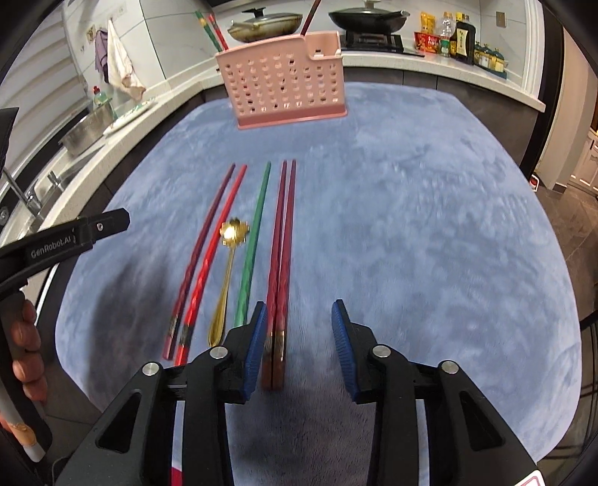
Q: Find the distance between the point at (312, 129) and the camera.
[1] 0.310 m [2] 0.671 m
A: [1]
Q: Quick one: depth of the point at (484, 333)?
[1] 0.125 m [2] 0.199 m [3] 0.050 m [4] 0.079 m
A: [1]
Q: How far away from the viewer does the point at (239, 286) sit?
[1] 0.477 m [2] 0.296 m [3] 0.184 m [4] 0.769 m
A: [3]
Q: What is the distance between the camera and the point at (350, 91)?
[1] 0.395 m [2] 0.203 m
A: [1]
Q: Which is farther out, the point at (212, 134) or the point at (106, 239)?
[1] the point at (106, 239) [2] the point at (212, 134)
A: [2]
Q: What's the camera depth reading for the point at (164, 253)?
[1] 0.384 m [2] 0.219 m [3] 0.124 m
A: [2]
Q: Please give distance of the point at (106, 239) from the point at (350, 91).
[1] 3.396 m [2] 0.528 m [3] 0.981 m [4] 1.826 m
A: [2]
